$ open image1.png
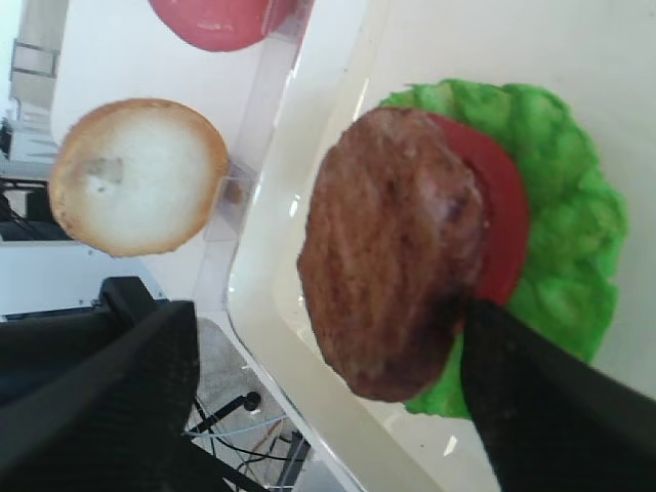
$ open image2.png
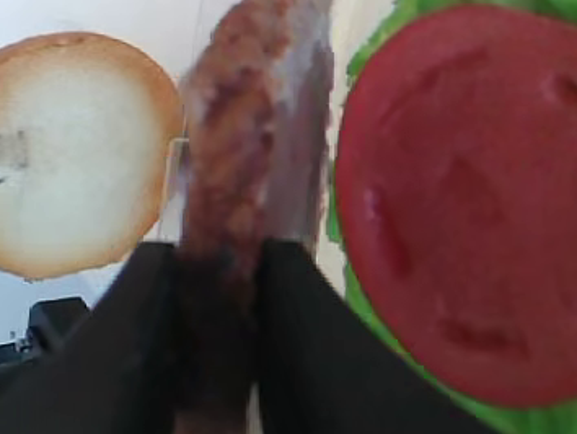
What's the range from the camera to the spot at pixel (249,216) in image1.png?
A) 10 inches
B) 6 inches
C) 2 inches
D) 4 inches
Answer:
A
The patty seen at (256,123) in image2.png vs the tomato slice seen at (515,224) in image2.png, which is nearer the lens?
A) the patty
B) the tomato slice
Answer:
A
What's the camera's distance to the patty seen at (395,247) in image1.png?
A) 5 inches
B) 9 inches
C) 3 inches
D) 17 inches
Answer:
A
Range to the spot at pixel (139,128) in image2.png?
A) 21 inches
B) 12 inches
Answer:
B
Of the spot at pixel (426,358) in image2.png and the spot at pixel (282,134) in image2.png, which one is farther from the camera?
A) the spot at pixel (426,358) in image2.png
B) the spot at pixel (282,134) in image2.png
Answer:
A
